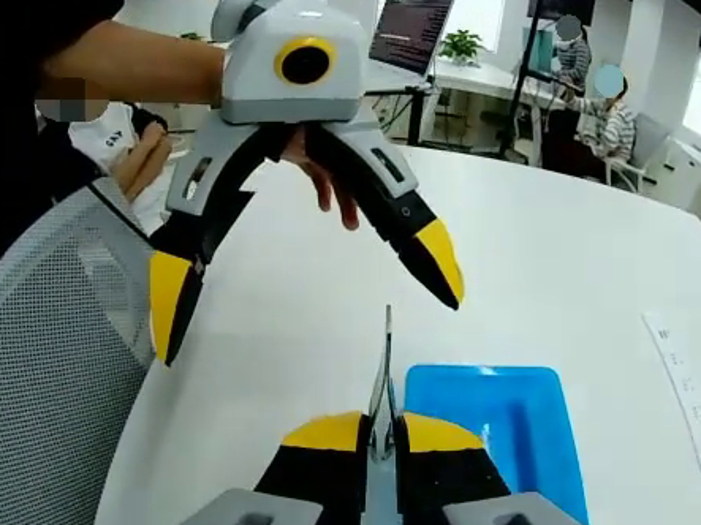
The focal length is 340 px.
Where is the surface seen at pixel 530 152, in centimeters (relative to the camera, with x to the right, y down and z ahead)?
(121.7, -76.5, 196.4)

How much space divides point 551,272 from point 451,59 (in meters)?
2.835

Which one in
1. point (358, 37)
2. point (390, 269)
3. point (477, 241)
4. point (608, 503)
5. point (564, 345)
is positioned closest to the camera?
point (358, 37)

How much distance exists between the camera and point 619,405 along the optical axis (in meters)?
0.231

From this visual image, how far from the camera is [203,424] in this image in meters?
0.233

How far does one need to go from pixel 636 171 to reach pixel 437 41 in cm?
168.6

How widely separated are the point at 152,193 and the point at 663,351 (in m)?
1.145

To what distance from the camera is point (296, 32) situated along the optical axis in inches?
4.79

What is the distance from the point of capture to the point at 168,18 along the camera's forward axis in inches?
106.09

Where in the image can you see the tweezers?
(386,370)

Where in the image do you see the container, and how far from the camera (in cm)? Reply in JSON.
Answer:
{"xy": [494, 424], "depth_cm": 23.5}

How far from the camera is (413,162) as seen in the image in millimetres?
621

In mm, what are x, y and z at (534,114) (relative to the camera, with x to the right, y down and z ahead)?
(1186, -993, 1815)

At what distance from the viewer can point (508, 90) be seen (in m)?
1.663

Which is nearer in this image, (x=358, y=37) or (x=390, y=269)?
(x=358, y=37)

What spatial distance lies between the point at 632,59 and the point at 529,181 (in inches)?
154.24

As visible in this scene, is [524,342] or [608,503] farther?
[524,342]

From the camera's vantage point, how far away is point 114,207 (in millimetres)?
262

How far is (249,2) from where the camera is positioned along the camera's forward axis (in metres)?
0.130
